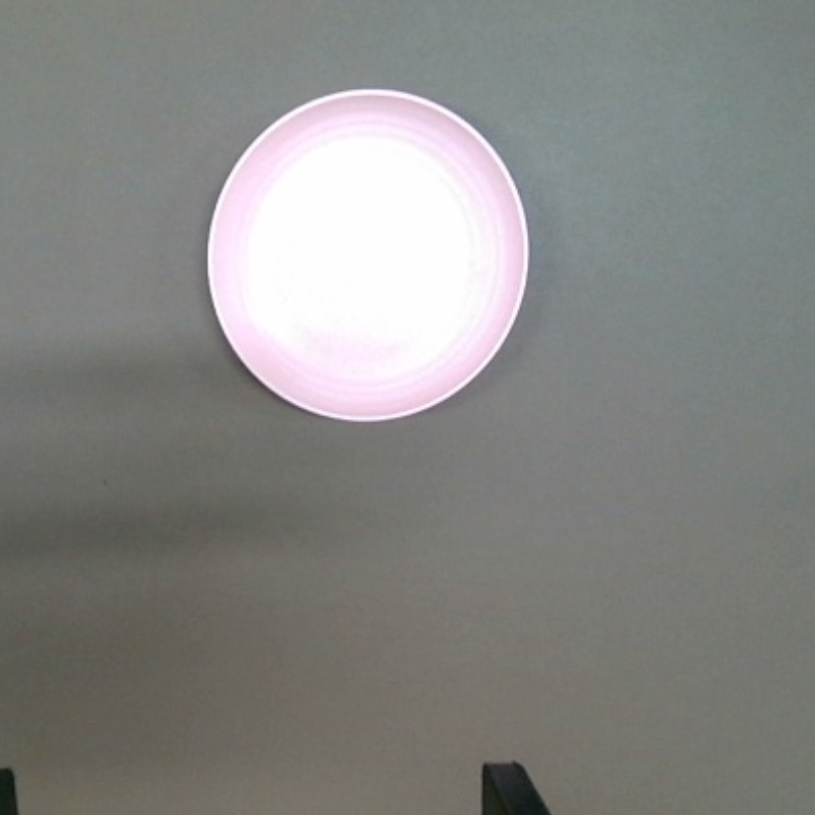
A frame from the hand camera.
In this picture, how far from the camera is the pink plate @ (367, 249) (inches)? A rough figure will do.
The pink plate @ (367, 249) appears at a camera distance of 20 inches.
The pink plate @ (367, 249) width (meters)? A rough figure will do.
For the pink plate @ (367, 249), the width is 0.20 meters.
